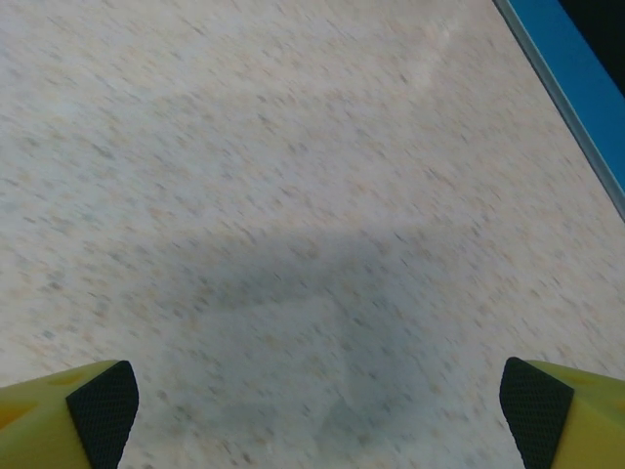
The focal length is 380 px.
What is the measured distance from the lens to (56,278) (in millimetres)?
160

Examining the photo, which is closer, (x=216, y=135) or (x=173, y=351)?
(x=173, y=351)

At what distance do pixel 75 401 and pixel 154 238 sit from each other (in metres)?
0.11

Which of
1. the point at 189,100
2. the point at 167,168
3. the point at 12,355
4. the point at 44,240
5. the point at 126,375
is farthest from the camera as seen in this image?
the point at 189,100

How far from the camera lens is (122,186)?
18.5cm

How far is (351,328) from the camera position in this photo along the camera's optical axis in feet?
0.57

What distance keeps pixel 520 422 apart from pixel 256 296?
115mm

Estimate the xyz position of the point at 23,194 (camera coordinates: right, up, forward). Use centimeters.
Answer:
(-13.3, 2.0, 17.4)

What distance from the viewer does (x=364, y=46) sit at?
26.6 centimetres

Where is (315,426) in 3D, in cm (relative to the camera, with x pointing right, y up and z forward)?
(0.1, -7.6, 15.5)

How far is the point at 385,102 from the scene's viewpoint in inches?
9.63

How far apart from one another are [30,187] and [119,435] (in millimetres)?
143

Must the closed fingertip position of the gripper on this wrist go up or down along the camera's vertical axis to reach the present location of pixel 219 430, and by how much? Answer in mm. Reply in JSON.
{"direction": "down", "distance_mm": 40}

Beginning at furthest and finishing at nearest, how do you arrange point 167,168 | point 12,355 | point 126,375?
point 167,168 > point 12,355 > point 126,375

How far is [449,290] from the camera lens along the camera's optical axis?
193 millimetres

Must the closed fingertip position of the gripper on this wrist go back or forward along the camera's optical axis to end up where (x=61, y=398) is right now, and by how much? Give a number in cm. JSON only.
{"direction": "back", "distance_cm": 2.3}

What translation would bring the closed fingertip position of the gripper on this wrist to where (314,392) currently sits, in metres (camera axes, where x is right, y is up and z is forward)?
(-0.001, -0.030, 0.067)

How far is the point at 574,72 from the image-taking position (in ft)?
0.99

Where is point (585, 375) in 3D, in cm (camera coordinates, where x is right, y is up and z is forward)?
(5.6, -2.8, 7.9)

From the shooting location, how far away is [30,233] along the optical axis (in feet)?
0.55

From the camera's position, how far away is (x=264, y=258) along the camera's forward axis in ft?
0.60

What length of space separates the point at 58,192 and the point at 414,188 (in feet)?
0.60

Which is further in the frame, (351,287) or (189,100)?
(189,100)

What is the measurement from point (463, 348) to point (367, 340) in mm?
48

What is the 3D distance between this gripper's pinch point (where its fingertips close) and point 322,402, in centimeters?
7.4

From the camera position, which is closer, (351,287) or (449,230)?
(351,287)

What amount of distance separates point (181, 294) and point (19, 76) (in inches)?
5.99
